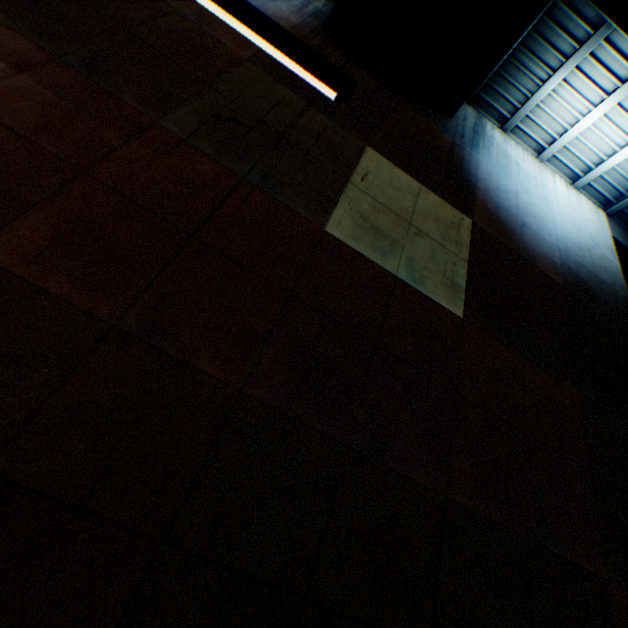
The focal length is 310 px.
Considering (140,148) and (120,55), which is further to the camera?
(120,55)

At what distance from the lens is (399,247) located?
5.90 m

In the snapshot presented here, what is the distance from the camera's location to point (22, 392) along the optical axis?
2.81 m

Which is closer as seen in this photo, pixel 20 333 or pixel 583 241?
pixel 20 333

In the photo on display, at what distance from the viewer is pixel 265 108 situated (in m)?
6.01

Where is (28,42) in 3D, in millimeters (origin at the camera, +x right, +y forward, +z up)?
(-4018, 4426, 3824)

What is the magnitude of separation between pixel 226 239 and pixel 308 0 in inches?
361

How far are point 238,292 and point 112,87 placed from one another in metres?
3.75

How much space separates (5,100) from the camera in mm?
3918

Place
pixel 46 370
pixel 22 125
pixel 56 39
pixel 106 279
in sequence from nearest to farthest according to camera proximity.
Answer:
pixel 46 370 → pixel 106 279 → pixel 22 125 → pixel 56 39

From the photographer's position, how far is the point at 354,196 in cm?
599

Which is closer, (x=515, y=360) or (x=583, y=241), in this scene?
(x=515, y=360)

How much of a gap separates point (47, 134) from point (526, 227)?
33.4ft

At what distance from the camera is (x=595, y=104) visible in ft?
32.5

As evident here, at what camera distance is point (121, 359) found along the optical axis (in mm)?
3242

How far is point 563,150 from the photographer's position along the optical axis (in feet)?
36.4

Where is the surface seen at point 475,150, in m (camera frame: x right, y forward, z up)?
(4.78, 9.30, 4.84)

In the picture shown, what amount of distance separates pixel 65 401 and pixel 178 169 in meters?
3.37

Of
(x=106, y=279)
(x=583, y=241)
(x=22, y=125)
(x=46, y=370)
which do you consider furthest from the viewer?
(x=583, y=241)

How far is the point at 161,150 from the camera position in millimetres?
4578

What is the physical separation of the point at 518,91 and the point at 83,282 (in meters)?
13.4

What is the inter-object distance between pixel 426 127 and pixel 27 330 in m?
9.63

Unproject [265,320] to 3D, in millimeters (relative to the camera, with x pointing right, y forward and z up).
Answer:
(-636, 4109, -83)
